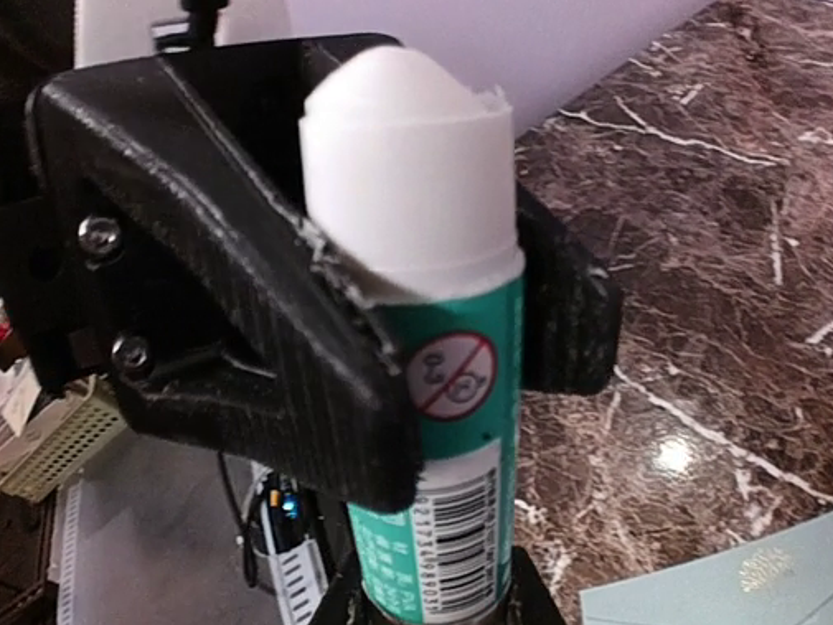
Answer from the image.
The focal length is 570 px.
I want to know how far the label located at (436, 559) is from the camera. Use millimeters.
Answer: Roughly 64 millimeters
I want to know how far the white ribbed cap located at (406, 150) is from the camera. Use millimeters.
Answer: Roughly 48 millimeters
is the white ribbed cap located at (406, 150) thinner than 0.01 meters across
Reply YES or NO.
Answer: NO
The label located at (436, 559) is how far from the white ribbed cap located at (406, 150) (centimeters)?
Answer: Roughly 4.8 centimeters
